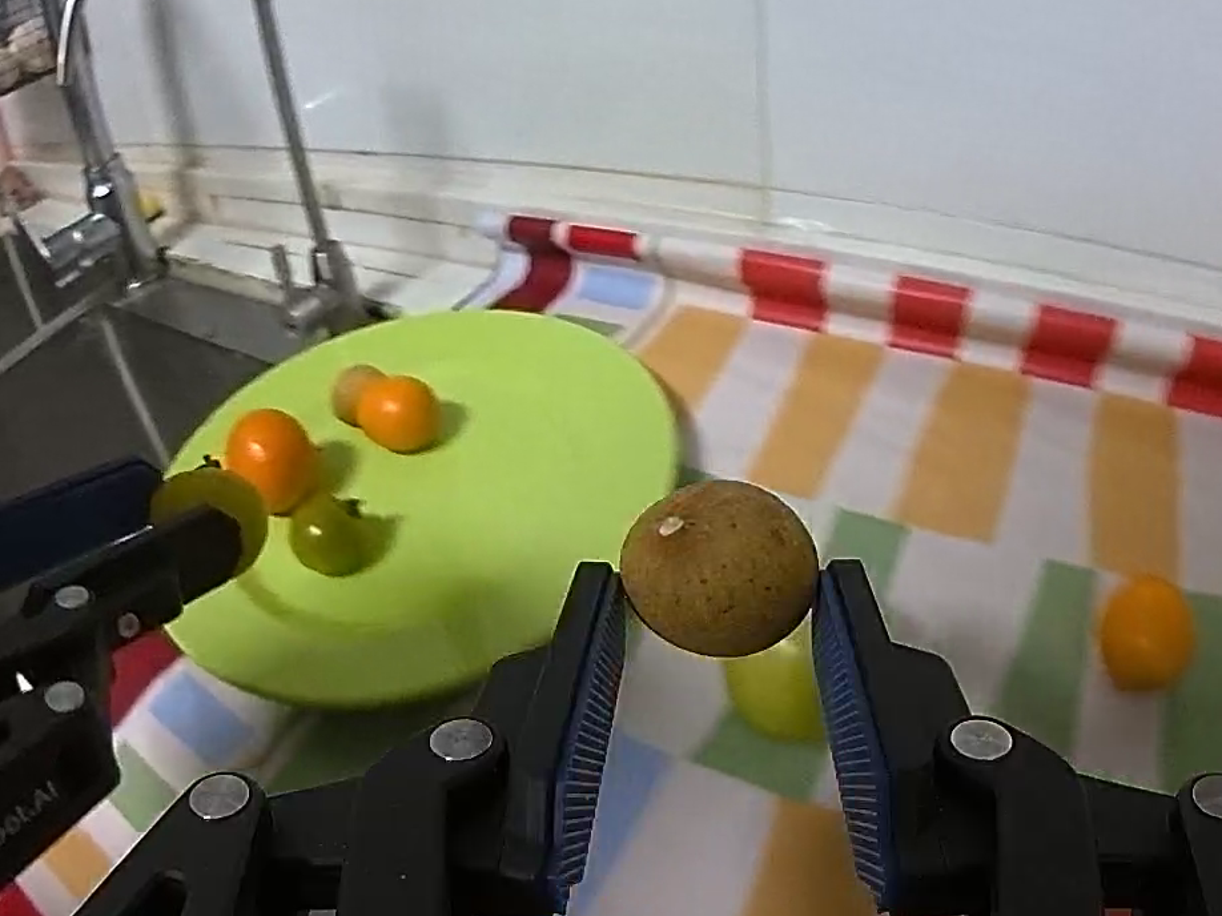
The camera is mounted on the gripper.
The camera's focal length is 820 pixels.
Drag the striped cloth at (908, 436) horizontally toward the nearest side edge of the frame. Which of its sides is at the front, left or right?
right
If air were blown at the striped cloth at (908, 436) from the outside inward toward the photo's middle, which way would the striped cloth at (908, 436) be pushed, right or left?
left
